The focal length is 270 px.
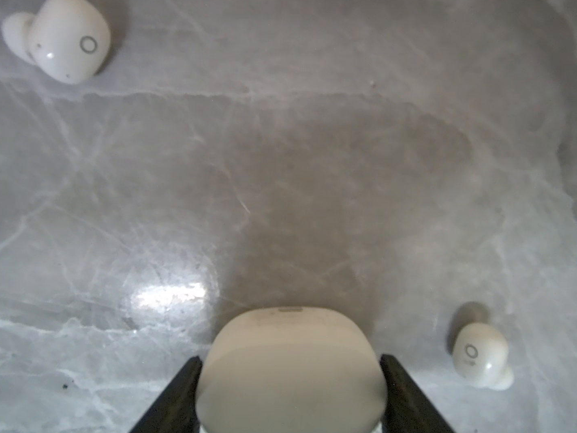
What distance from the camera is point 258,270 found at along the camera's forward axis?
10.0 cm

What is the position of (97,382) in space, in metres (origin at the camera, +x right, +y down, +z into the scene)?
(-0.076, 0.062, 0.108)

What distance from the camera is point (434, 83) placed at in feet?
0.291

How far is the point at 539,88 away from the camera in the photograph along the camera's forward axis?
0.295 feet

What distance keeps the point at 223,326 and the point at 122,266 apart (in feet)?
0.138

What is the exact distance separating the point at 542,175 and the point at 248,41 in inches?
4.26

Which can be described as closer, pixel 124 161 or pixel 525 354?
pixel 124 161

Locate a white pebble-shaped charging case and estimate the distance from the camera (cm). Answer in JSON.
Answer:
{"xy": [289, 379], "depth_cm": 7.6}

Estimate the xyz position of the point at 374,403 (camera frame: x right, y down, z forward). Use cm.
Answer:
(2.5, 5.0, 7.8)

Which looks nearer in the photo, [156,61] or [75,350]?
[156,61]

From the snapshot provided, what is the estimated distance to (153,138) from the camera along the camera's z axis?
0.293 feet

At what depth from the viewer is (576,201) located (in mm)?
99

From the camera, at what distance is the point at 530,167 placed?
96 mm

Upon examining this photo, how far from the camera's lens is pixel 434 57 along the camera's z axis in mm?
87

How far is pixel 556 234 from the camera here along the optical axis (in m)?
0.101

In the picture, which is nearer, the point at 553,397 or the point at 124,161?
the point at 124,161

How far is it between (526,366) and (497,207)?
6.7cm

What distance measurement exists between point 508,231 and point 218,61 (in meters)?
0.115
